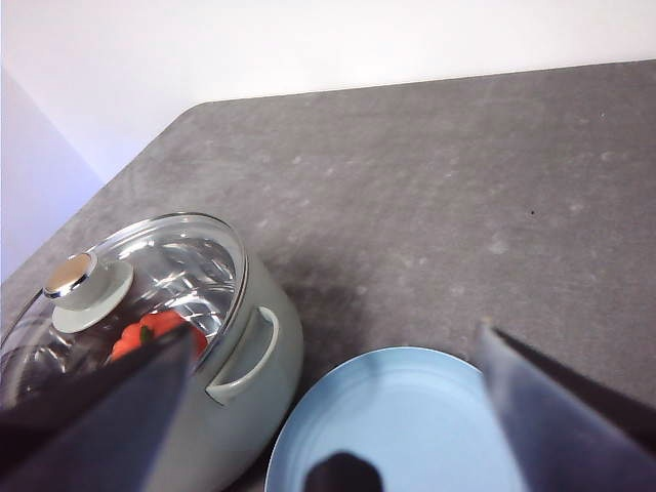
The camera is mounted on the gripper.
Question: how much sideways and how much vertical for the gripper to target the blue plate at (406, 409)
Report lengths in mm.
Answer: right by 58 and down by 193

Question: Which way is the lid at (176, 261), left or right of the gripper jaws?
Answer: left

Question: How much farther forward along the gripper's pointing direction is the blue plate than the fingertips (mm)? Number only.
Answer: 192

Question: How far must the jaws travel forward to reach the level of the lid (mm)? Number only.
Answer: 319

